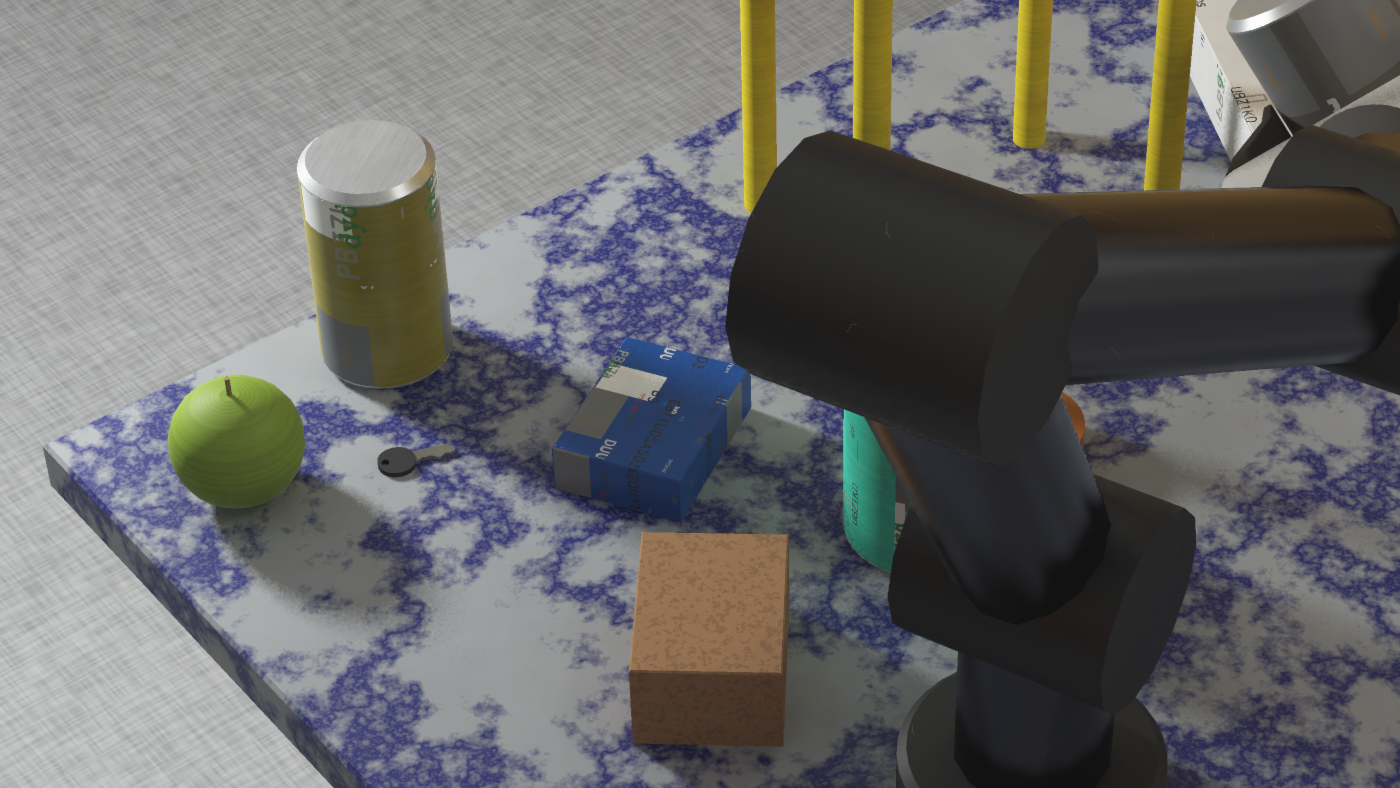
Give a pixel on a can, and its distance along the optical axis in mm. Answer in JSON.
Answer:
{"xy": [376, 253], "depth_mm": 1577}

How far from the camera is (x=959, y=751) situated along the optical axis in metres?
1.389

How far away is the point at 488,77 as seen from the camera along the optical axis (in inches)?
120.34

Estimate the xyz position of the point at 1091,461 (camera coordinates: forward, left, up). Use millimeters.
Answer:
(1587, -187, -32)

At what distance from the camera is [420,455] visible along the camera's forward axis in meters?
1.598

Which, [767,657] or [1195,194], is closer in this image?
[1195,194]

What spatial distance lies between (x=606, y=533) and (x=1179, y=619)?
269 millimetres

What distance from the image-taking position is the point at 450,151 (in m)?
2.973

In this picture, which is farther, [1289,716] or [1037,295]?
[1289,716]

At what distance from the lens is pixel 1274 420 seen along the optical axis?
1.605m

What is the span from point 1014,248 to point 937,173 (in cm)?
5.1

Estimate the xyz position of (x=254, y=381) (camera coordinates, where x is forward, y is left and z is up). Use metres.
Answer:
(1.560, 0.210, 0.006)

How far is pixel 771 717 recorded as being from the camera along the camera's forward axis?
1440mm

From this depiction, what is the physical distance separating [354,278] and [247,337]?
1217 mm

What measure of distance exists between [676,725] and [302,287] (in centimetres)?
144.5

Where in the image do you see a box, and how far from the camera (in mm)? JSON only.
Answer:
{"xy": [710, 639], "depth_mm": 1439}

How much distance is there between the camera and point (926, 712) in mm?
1419

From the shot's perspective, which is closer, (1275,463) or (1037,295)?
(1037,295)

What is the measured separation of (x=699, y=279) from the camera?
1.697 meters
